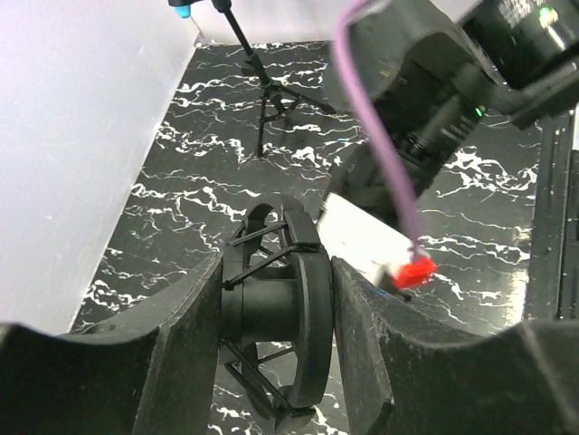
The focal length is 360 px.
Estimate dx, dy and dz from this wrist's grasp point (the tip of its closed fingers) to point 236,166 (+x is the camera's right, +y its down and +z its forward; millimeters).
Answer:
(-85, -120, 518)

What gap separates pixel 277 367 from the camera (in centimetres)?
50.9

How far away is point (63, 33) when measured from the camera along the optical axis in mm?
575

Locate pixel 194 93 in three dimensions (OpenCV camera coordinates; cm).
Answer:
(-19.6, -28.0, 78.1)

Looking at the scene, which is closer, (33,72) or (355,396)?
(355,396)

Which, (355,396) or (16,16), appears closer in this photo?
(355,396)

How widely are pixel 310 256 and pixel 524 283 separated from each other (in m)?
0.442

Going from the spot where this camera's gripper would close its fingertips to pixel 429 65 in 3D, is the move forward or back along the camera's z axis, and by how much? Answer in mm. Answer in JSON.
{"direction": "forward", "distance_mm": 41}

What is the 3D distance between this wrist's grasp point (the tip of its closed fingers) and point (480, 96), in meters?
0.165

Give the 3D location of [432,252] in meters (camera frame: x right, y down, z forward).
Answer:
(0.211, 0.045, 0.496)

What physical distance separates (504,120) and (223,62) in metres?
0.568

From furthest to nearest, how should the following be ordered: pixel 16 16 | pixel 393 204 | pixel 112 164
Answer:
pixel 112 164 > pixel 16 16 > pixel 393 204

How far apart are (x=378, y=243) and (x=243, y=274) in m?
0.103

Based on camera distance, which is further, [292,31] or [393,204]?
[292,31]

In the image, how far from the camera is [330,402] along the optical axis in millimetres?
469

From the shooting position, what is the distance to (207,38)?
0.858 meters

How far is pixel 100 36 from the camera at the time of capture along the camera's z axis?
633 millimetres

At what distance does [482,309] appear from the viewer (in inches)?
17.74

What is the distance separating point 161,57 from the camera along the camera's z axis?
2.503 ft

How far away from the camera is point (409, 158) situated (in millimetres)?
244

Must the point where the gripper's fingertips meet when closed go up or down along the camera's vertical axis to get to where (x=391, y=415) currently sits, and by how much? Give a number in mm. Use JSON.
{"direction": "down", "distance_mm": 21}

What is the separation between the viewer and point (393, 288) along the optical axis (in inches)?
8.16

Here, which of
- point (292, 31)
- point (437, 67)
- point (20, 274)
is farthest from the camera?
point (292, 31)

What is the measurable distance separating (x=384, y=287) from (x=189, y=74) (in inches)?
30.02

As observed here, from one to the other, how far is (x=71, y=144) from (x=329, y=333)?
2.143 ft

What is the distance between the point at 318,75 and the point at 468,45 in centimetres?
49.9

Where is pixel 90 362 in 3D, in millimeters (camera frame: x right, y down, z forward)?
(-25, 19, 46)
